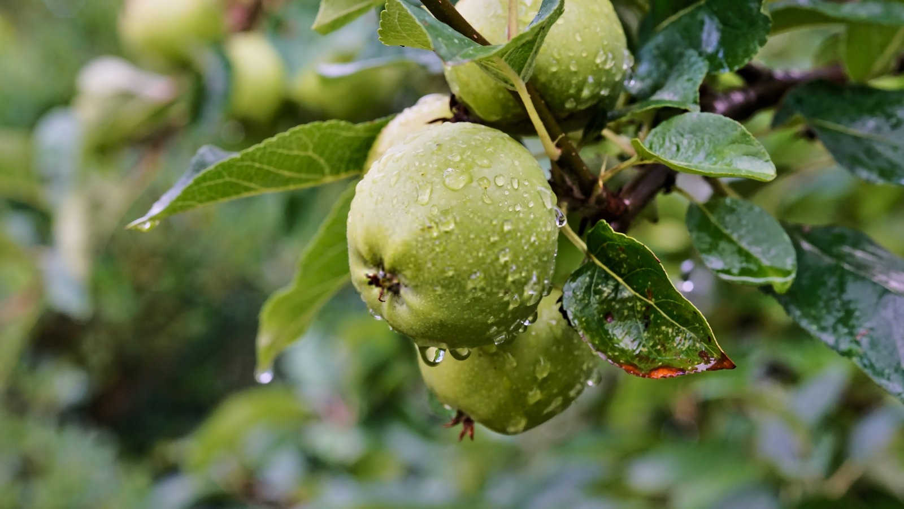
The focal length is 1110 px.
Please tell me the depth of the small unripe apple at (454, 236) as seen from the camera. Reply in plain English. Close to 10.3 inches.
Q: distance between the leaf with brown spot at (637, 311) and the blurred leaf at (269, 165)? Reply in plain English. Around 4.6 inches.
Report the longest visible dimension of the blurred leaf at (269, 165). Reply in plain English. 3.2 inches end to end.
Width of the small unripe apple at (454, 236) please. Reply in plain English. About 2.1 inches.
